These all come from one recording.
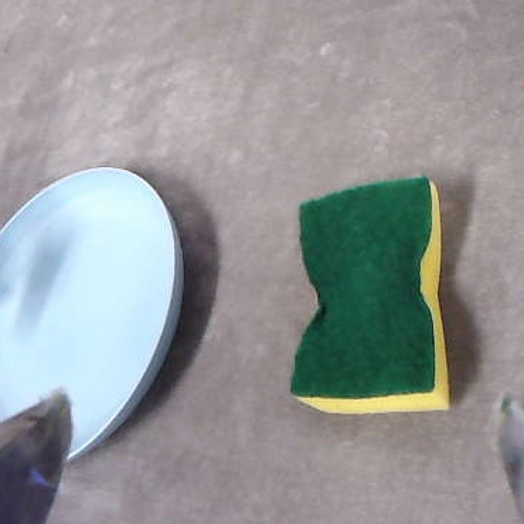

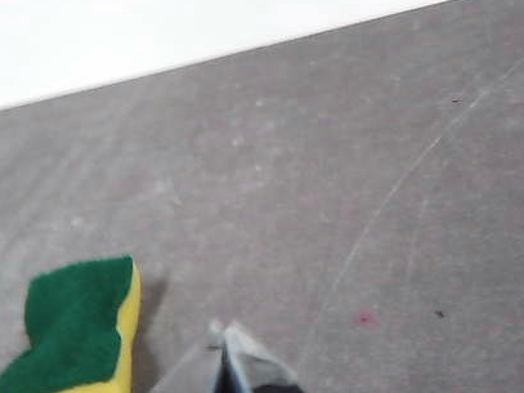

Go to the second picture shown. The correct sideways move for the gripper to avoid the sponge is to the right.
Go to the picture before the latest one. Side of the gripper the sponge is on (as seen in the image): right
